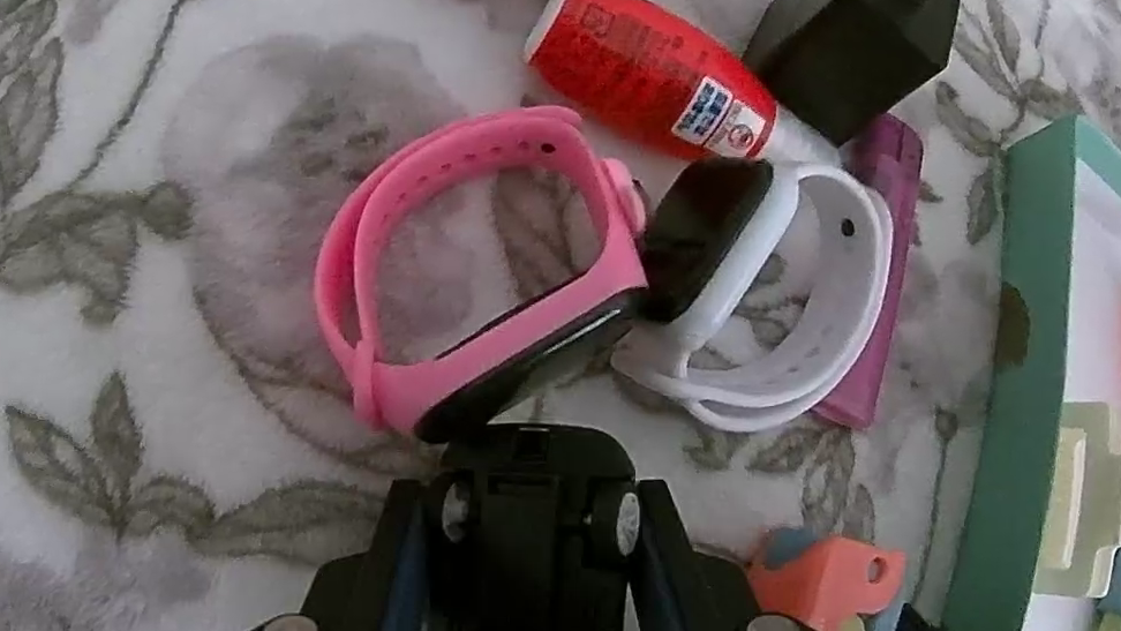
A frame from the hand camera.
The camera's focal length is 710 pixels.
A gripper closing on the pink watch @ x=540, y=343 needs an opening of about 2.3 inches.
